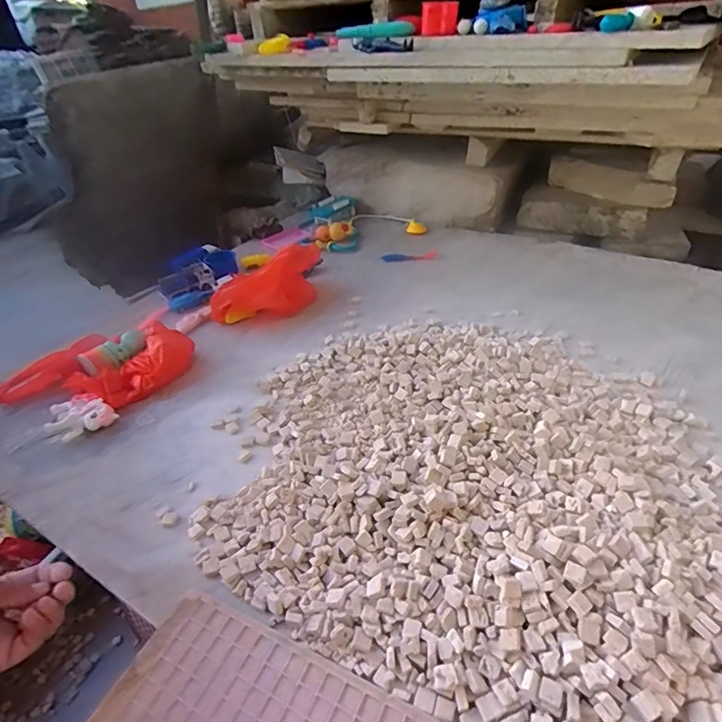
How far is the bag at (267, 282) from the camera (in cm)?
87.6
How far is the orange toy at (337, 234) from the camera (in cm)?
110.3
